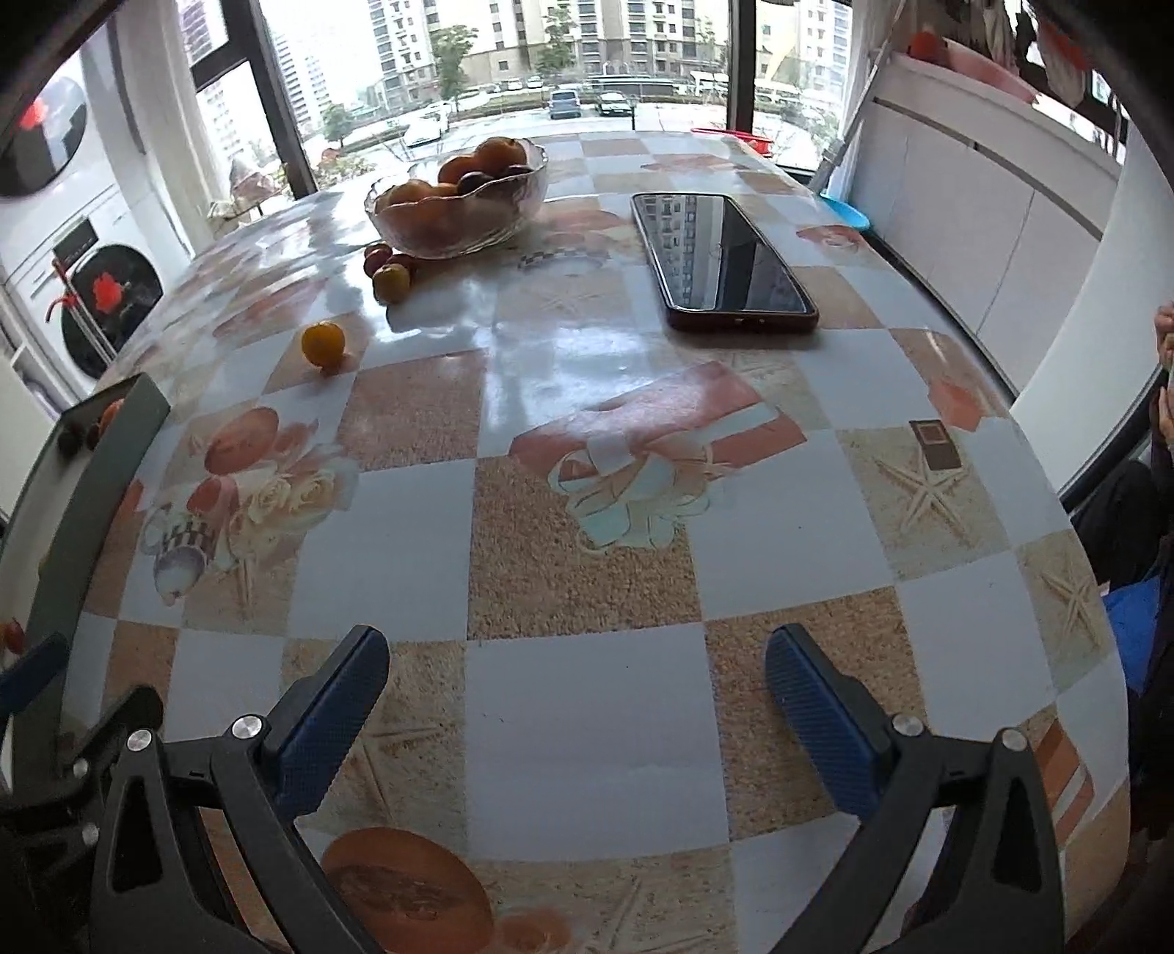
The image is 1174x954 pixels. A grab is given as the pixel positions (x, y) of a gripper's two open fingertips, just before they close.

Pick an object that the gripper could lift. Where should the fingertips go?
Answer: [[303, 376], [355, 332]]

